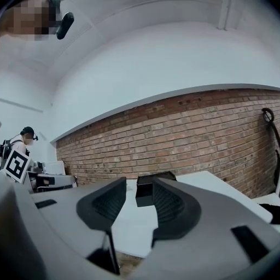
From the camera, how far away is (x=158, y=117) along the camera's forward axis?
2.391 feet

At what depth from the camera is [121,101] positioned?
69.6 cm

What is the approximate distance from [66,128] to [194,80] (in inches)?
64.23

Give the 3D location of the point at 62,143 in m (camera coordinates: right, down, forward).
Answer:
(-1.475, 0.075, 1.222)

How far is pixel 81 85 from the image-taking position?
961 mm

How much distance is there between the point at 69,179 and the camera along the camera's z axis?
35.20 inches

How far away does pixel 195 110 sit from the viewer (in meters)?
0.630

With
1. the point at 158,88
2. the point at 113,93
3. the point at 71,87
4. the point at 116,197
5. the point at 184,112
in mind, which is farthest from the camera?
the point at 71,87

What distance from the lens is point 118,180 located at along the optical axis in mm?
98

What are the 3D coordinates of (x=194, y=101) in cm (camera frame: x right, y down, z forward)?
(50.5, -34.6, 63.3)

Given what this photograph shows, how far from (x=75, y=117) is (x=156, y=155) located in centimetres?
109.9

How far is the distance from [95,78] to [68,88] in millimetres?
850

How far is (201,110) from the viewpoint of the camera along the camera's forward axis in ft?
2.002

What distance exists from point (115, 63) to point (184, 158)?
4.336 feet

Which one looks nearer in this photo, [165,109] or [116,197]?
[116,197]

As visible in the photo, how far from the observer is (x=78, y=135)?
3.487ft

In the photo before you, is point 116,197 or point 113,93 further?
point 113,93
